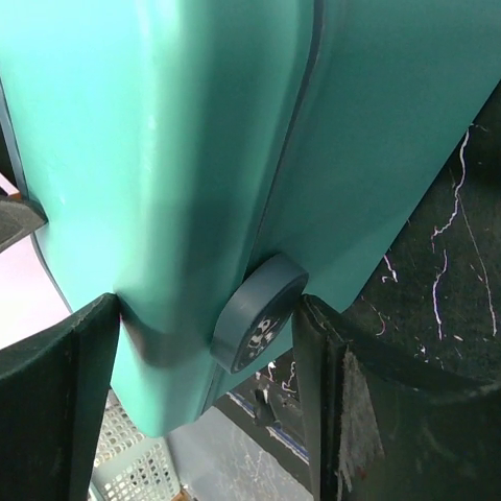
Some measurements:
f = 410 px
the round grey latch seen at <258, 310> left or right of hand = right
